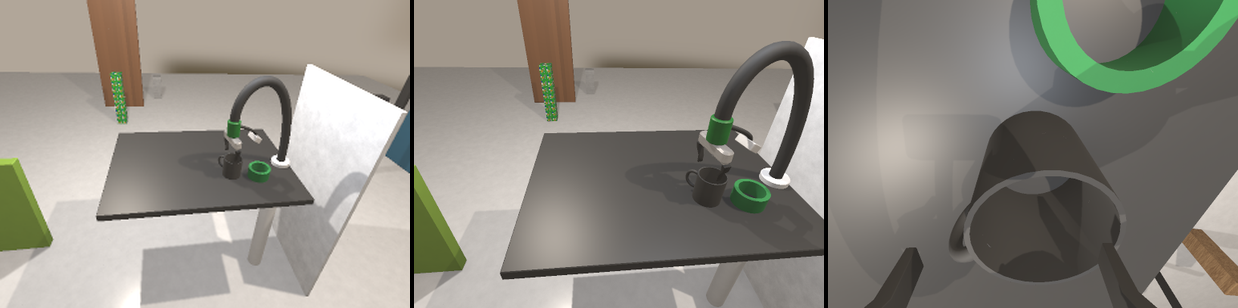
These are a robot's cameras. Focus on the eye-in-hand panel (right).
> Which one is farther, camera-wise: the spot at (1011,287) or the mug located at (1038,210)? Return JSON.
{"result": "spot at (1011,287)"}
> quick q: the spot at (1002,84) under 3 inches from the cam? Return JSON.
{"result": false}
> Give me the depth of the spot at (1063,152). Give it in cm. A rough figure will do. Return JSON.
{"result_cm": 11}
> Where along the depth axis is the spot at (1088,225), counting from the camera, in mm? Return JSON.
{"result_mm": 143}
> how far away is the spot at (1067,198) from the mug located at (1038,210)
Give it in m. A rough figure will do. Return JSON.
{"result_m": 0.03}
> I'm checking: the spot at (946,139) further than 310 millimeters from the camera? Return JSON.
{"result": false}
